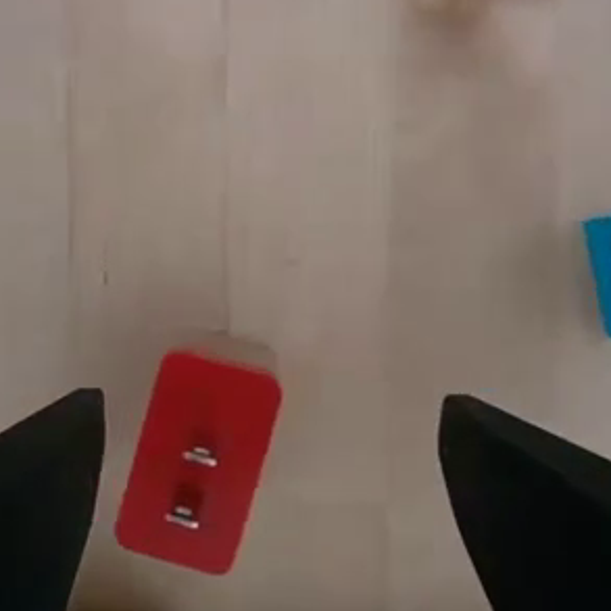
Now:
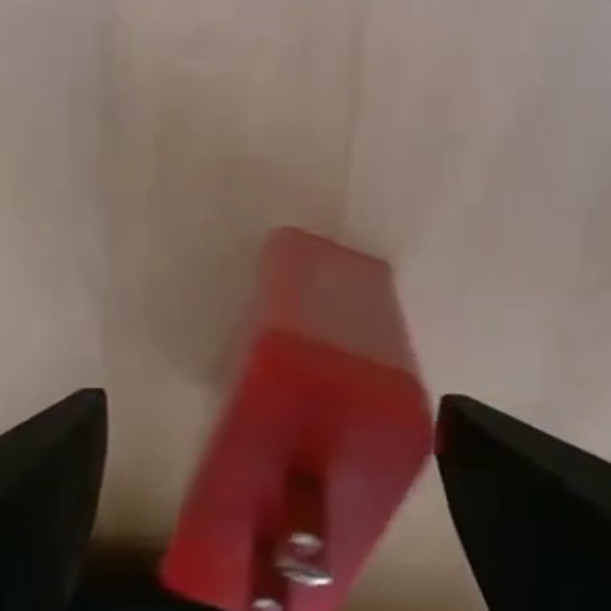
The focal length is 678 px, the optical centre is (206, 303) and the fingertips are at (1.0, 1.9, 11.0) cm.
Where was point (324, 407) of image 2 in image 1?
[213, 398]
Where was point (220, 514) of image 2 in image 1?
[153, 479]
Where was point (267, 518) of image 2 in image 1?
[182, 473]
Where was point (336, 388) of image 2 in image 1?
[217, 380]
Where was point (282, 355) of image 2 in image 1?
[183, 366]
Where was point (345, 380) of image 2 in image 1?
[223, 376]
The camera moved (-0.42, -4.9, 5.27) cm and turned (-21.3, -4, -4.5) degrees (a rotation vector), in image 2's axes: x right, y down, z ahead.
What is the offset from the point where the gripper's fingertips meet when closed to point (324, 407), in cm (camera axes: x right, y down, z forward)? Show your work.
Same point in image 1: (213, 398)
Lens distortion: small
Without the rotation = (213, 398) rotated by (21.3, 4, 4.5) degrees = (264, 145)
Disparity in y = 145 − 407 = -262 px
Pixels from centre = 145 − 303 = -158 px
Depth = (focal length × move down − pixels from centre × move ahead) ÷ disparity = (678 × (-4.9) − (-158) × 5.27) ÷ (-262) = (-3322.2 − (-832.66)) ÷ (-262) = -2489.54 ÷ (-262) = 9.5 cm
Right of the camera = (x − centre x) × depth ÷ focal length = (324 − 206) × 9.5 ÷ 678 = 1.7 cm
Down from the camera = (y − centre y) × depth ÷ focal length = (407 − 303) × 9.5 ÷ 678 = 1.5 cm
From the fingertips = (right, down, depth) − fingertips = (1.7, 1.5, 9.5) − (1.0, 1.9, 11.0) = (0.7, -0.4, -1.5) cm
Would closing now pinch that exact spot? yes
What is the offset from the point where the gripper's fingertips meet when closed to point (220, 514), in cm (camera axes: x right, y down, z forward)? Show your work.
Same point in image 1: (153, 479)
Lens distortion: small
Without the rotation = (153, 479) rotated by (21.3, 4, 4.5) degrees = (198, 220)
Disparity in y = 220 − 514 = -294 px
Pixels from centre = 220 − 303 = -83 px
Depth = (focal length × move down − pixels from centre × move ahead) ÷ disparity = (678 × (-4.9) − (-83) × 5.27) ÷ (-294) = (-3322.2 − (-437.41)) ÷ (-294) = -2884.79 ÷ (-294) = 9.8 cm
Right of the camera = (x − centre x) × depth ÷ focal length = (220 − 206) × 9.8 ÷ 678 = 0.2 cm
Down from the camera = (y − centre y) × depth ÷ focal length = (514 − 303) × 9.8 ÷ 678 = 3.0 cm
From the fingertips = (right, down, depth) − fingertips = (0.2, 3.0, 9.8) − (1.0, 1.9, 11.0) = (-0.8, 1.1, -1.2) cm
Would closing now pinch that exact spot? yes
